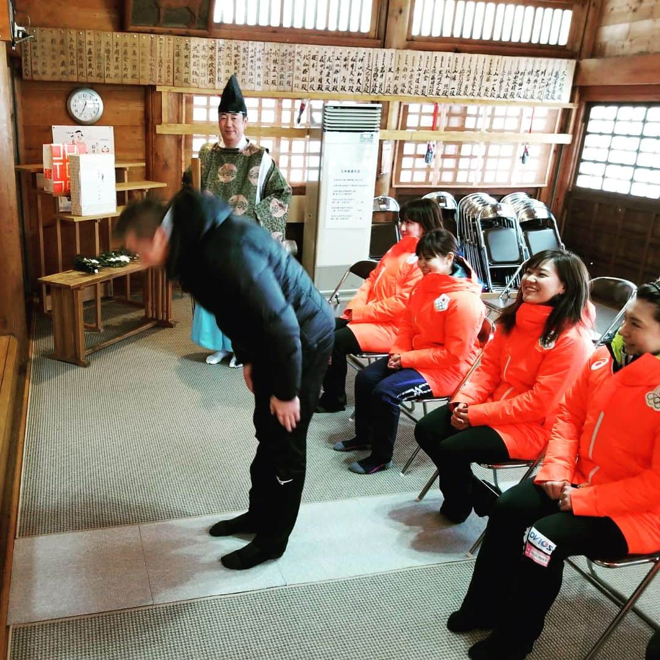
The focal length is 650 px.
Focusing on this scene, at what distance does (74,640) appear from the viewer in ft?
6.61

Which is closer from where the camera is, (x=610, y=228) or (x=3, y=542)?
(x=3, y=542)

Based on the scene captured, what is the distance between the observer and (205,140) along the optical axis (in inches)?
223

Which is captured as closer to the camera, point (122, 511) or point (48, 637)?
point (48, 637)

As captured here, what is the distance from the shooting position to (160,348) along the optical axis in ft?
14.8

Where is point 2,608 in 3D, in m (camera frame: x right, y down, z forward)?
(-1.05, 0.89, 2.09)

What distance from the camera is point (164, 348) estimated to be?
14.8ft

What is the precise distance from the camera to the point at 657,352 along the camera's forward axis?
196 cm

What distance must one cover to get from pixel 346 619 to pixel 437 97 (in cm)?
502

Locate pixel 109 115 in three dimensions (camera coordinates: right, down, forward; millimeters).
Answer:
(-1735, -1692, 5129)

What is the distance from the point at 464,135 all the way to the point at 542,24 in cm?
132

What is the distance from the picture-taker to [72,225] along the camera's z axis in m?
5.17

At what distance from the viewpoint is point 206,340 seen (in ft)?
13.9

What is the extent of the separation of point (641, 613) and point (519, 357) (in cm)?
100

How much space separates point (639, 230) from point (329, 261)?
2.89 m

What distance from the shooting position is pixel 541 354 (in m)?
2.53

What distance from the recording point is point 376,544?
2568mm

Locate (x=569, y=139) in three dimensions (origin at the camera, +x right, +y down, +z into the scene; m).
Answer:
(2.44, -1.94, 6.62)

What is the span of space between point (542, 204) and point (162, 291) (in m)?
3.74

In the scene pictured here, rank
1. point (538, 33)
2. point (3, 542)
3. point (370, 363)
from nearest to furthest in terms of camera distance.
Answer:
point (3, 542) < point (370, 363) < point (538, 33)

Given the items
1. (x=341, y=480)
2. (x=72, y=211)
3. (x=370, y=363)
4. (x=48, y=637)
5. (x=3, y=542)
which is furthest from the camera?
(x=72, y=211)

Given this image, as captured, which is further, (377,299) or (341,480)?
(377,299)

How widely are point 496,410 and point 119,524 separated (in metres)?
1.55
